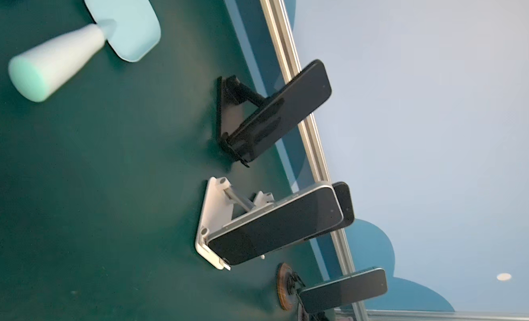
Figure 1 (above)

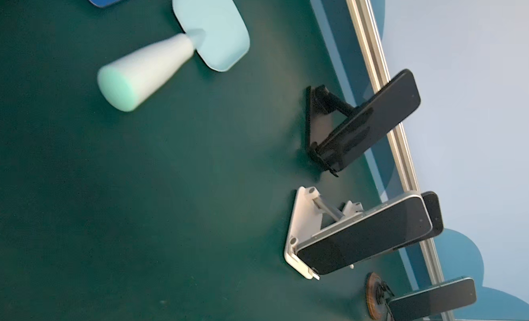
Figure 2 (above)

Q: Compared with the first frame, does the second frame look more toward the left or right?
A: Left
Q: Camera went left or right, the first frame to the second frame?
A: Left
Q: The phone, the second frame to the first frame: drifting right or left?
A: Left
